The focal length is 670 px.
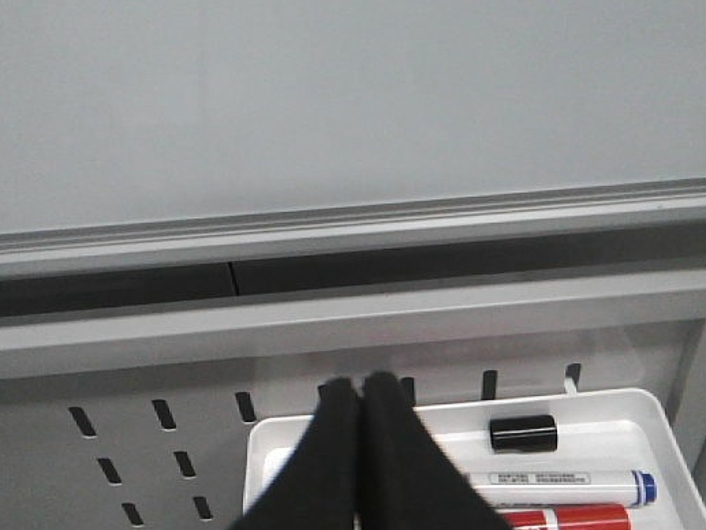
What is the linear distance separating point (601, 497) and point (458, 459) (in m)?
0.07

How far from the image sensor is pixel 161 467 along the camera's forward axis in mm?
404

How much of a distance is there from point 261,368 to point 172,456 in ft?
0.31

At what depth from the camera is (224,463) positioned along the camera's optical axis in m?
0.41

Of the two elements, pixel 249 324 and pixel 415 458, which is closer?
pixel 415 458

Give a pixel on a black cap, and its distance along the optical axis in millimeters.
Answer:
(525, 435), 364 millimeters

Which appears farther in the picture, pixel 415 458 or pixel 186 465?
pixel 186 465

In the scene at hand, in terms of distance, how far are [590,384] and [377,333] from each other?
5.30 inches

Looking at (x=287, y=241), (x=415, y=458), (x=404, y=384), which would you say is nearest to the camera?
(x=415, y=458)

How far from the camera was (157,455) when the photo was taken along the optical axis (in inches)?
15.61

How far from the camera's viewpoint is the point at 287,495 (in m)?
0.08

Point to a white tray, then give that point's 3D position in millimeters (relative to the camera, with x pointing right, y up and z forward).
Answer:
[662,429], at (167, -88, 362)

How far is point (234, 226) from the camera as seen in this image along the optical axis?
0.33m

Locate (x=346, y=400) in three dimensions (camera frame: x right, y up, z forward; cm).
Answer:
(-0.1, -2.1, 10.2)

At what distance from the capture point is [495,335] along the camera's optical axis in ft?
1.11

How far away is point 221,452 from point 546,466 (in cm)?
18.5

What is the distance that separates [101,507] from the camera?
423 mm

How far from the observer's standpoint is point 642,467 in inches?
14.15

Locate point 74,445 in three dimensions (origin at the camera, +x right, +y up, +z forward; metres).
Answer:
(-0.156, -0.101, 0.386)
